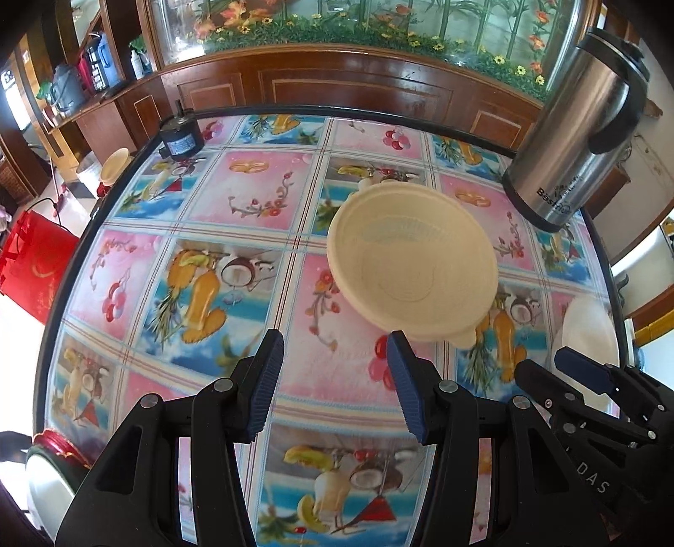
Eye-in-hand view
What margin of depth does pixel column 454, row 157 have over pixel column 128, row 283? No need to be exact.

11 cm.

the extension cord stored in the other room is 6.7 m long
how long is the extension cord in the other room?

6.7 m

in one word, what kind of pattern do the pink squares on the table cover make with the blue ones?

checkered

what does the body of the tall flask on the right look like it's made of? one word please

metal

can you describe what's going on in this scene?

a black two-fingered gripper is held over a table with a colorful patterned cover, and there's a pale bowl sitting on it. a tall metallic flask and a small dark bottle-like item stand near the table's edges. behind it there's a wooden panel with flowers and greenery above, plus a red bag on the floor to the left.

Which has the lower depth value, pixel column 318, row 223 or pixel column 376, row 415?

Pixel column 376, row 415.

